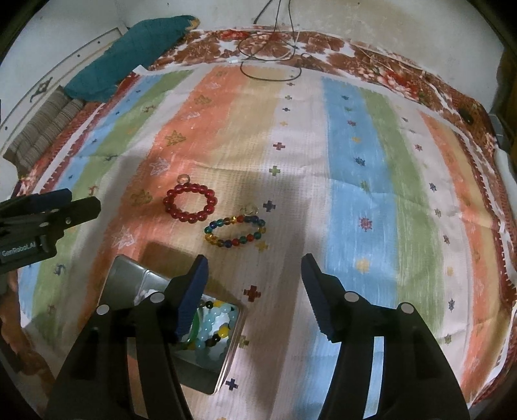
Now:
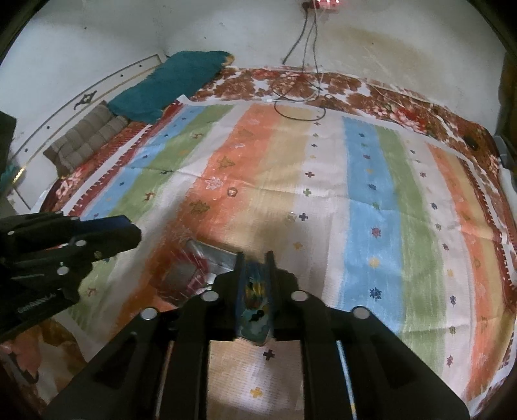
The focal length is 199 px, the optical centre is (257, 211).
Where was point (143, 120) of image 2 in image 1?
[98, 99]
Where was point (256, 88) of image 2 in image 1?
[221, 50]
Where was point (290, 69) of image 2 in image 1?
[263, 29]
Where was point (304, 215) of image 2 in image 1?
[270, 204]
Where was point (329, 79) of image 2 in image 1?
[306, 38]
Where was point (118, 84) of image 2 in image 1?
[75, 65]
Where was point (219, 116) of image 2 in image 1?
[176, 83]
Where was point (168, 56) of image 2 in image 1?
[129, 28]
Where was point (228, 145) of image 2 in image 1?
[180, 116]
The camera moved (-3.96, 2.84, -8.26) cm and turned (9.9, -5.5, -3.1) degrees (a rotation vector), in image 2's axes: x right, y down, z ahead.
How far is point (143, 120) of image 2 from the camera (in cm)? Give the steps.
In image 1: (98, 99)
Lens distortion: too large to triangulate
Estimated depth ≈ 64.8 cm
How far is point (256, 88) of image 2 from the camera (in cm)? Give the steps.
In image 1: (221, 50)
Lens distortion: too large to triangulate
Estimated depth ≈ 72.0 cm
